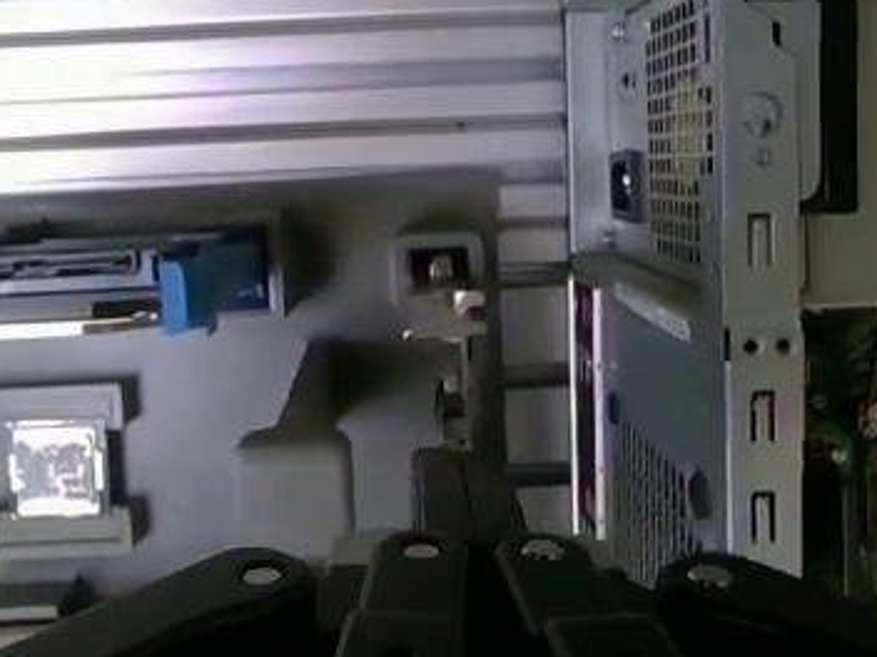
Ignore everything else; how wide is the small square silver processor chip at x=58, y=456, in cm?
I'd estimate 3.6 cm.
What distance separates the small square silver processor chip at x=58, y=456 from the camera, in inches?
Approximately 14.2 in.
